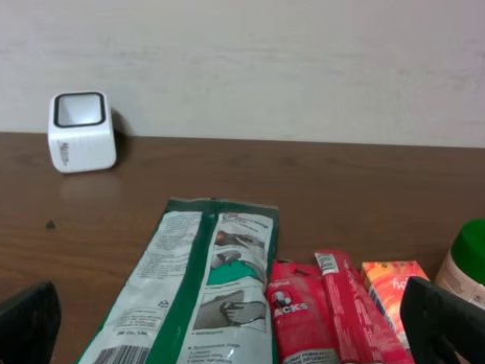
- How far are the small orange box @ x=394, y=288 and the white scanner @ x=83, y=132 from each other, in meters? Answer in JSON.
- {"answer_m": 0.424}
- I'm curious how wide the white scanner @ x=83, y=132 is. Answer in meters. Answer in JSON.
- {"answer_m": 0.089}
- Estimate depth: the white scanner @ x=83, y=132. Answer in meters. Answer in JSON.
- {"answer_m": 0.474}
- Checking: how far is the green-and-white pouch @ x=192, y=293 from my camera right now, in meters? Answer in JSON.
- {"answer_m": 0.267}
